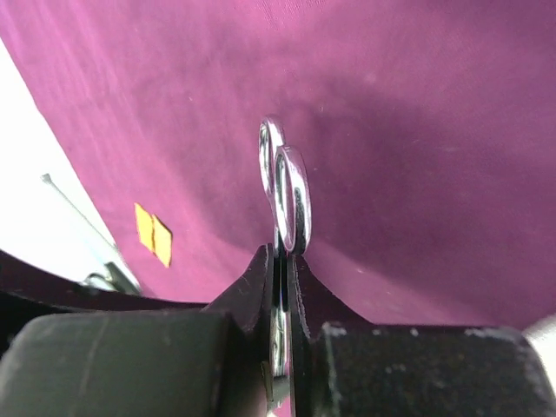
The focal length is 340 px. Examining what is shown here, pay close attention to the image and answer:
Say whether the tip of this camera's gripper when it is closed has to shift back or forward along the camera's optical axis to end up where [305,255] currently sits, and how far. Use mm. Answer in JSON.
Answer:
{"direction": "forward", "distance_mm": 19}

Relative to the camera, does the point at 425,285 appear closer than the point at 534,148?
No

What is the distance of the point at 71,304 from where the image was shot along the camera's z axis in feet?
0.41

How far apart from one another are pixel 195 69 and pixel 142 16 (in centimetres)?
3.9

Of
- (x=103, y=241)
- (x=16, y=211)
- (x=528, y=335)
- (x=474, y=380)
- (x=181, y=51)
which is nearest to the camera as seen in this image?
(x=474, y=380)

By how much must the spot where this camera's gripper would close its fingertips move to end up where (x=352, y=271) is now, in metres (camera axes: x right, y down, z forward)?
(0.031, 0.007, 0.001)

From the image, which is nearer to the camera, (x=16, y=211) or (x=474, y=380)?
(x=474, y=380)

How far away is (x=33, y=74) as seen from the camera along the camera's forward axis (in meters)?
0.31

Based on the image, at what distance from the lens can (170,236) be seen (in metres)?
0.28

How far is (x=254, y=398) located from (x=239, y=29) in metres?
0.12

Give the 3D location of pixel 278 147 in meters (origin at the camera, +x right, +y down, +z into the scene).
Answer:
(-0.002, -0.022, 0.113)

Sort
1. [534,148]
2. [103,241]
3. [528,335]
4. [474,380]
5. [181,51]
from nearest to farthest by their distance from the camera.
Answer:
[474,380] < [534,148] < [528,335] < [181,51] < [103,241]

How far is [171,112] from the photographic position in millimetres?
185

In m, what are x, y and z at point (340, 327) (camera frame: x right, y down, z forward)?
(0.005, 0.011, 0.034)

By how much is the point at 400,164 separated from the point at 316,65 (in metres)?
0.04

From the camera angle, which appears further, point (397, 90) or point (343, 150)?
point (343, 150)

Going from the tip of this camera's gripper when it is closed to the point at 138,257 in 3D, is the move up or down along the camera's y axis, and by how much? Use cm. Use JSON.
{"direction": "down", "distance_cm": 3.0}

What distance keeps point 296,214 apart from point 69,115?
28.9 cm

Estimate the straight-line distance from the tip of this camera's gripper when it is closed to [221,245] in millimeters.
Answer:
85

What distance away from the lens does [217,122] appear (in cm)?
16.3

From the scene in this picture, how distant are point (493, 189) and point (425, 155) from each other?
0.02 m

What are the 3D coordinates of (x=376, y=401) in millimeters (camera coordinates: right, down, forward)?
(8, 16, 29)

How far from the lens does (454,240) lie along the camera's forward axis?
0.11 m

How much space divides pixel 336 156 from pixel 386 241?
0.121 ft

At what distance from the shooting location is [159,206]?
0.26 metres

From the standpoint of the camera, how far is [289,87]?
0.12 m

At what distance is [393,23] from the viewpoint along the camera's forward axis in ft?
0.29
